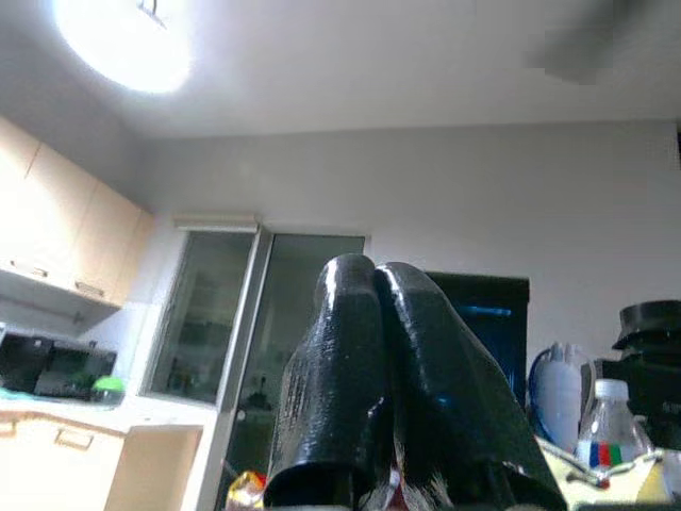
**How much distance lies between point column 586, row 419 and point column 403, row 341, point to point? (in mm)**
510 mm

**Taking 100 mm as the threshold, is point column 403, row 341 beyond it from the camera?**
nope

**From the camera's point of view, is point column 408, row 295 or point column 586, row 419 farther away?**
point column 586, row 419

